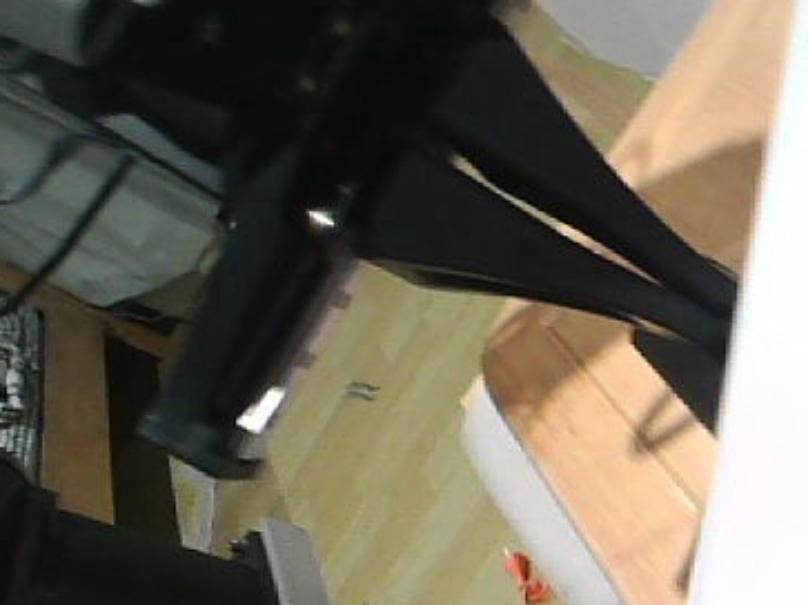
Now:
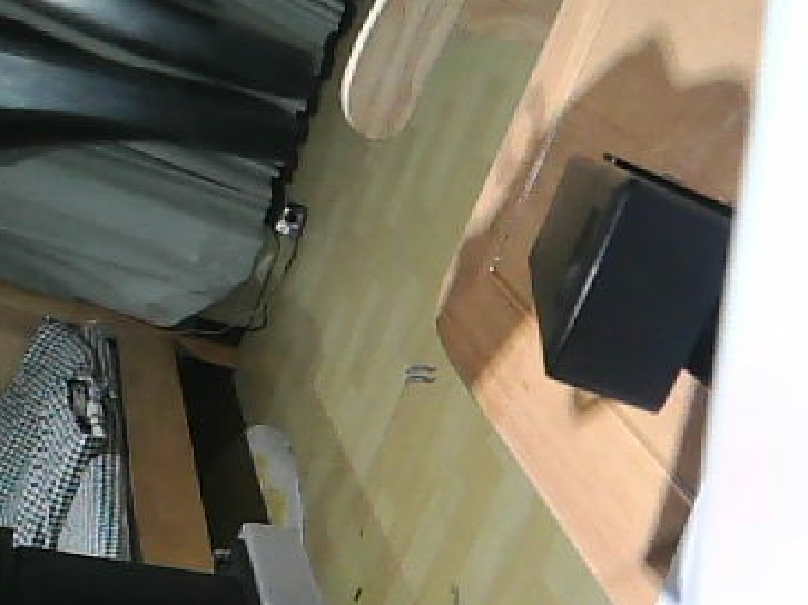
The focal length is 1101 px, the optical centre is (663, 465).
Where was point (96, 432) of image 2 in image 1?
[13, 402]
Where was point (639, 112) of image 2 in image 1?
[708, 212]
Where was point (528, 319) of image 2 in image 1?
[580, 372]
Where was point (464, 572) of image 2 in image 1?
[379, 593]
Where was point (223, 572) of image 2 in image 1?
[240, 560]
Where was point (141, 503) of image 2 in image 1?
[50, 481]
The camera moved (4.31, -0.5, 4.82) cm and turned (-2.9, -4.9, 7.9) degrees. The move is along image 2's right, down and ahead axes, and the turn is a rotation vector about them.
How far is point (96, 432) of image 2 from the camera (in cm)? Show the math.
In image 1: (13, 402)
Lens distortion: small
With the camera's turn undone = (13, 402) rotated by (2.9, 4.9, -7.9) degrees = (127, 430)
Disparity in x = 127 − 96 = 31 px
Pixels from centre = 127 − 663 = -536 px
Depth = (focal length × move right − pixels from centre × move ahead) / disparity = (1101 × 4.31 − (-536) × 4.82) / 31 = (4745.31 − (-2583.52)) / 31 = 7328.83 / 31 = 236.4 cm
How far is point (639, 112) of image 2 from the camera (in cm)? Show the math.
In image 1: (708, 212)
Lens distortion: small
With the camera's turn undone = (708, 212) rotated by (2.9, 4.9, -7.9) degrees = (764, 141)
Disparity in x = 764 − 639 = 125 px
Pixels from centre = 764 − 663 = 101 px
Depth = (focal length × move right − pixels from centre × move ahead) / disparity = (1101 × 4.31 − 101 × 4.82) / 125 = (4745.31 − 486.82) / 125 = 4258.49 / 125 = 34.1 cm
